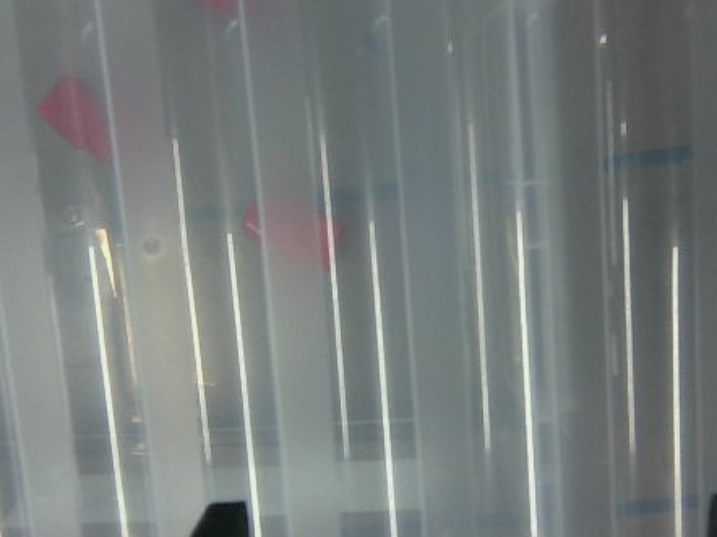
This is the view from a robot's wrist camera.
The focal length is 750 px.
Query: Looking at this photo, what's the depth of pixel (503, 68)?
a: 30.8 centimetres b: 67.0 centimetres c: 45.4 centimetres
Result: a: 30.8 centimetres
Query: How far would I have to move to get from pixel (245, 455) to pixel (503, 68) in a straight line?
a: 20.9 centimetres b: 41.9 centimetres
Result: a: 20.9 centimetres
Query: what is distance of pixel (245, 455) to the camera
a: 64.1 centimetres b: 19.7 centimetres c: 35.6 centimetres d: 10.9 centimetres
Result: c: 35.6 centimetres
Query: Give the depth of pixel (20, 109) relative to the camera.
a: 34.0 centimetres b: 105.7 centimetres c: 60.0 centimetres d: 19.3 centimetres
Result: a: 34.0 centimetres
Query: From the camera's point of view, is pixel (98, 438) more than 50 centimetres away?
a: Yes b: No
Result: b: No
Query: Pixel (221, 403) — depth?
a: 51.4 centimetres b: 35.3 centimetres c: 16.6 centimetres d: 24.2 centimetres
Result: b: 35.3 centimetres
Query: Is pixel (99, 0) nearer than 50 centimetres to the camera or not?
a: No b: Yes
Result: b: Yes
Query: Report the depth value at pixel (643, 477).
a: 33.0 centimetres b: 12.3 centimetres c: 20.1 centimetres
Result: a: 33.0 centimetres
